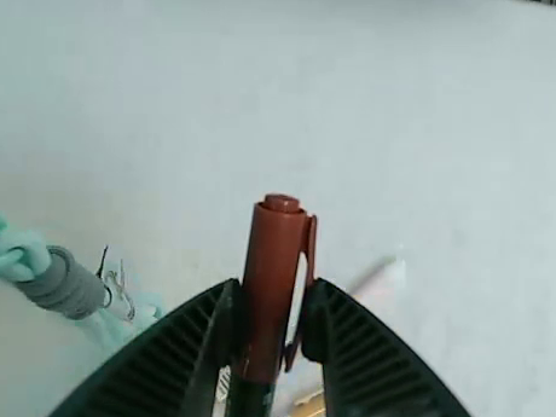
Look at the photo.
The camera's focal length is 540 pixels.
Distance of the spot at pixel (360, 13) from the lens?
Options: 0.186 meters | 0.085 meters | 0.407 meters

0.407 meters

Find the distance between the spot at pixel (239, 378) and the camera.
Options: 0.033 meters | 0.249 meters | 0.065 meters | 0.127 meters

0.127 meters

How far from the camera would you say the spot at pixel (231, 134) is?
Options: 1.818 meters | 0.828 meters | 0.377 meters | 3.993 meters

0.377 meters

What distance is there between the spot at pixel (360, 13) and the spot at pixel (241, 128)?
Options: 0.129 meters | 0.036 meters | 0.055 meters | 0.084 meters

0.129 meters

